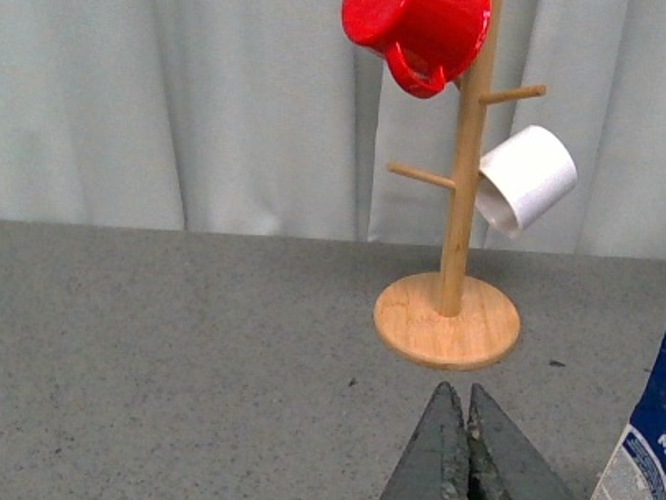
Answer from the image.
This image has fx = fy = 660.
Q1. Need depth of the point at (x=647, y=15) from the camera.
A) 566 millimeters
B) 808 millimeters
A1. A) 566 millimeters

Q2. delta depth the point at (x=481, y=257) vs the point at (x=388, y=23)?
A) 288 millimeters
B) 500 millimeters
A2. A) 288 millimeters

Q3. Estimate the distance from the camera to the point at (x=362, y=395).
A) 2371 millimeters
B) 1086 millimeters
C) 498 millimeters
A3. C) 498 millimeters

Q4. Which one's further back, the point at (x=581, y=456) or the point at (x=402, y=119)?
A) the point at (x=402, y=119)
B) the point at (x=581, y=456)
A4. A) the point at (x=402, y=119)

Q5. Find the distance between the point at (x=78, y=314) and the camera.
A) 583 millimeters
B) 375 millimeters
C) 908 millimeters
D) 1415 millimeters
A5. A) 583 millimeters

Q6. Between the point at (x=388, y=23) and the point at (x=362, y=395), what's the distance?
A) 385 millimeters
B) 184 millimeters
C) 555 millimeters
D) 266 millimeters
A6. D) 266 millimeters

